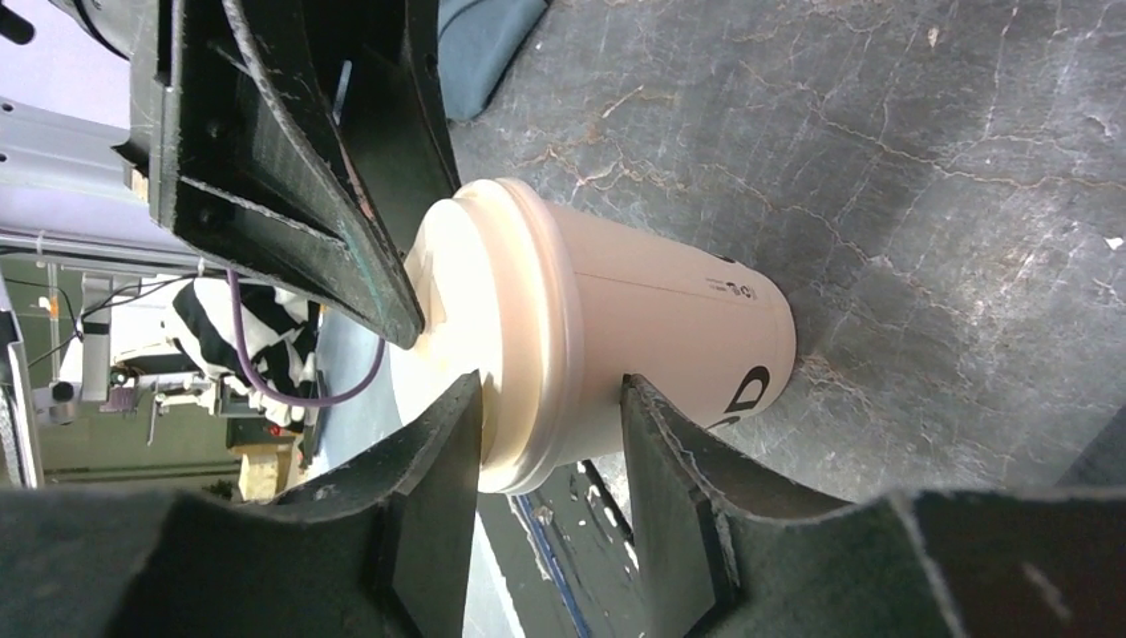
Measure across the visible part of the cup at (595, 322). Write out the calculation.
Real size ≈ 7.8 cm
Edges: (534, 489), (631, 227)
Size in pixels = sqrt((631 - 534)^2 + (489 - 227)^2) = 279 px
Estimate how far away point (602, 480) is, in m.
0.29
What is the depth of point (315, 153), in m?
0.15
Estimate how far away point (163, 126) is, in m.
0.15
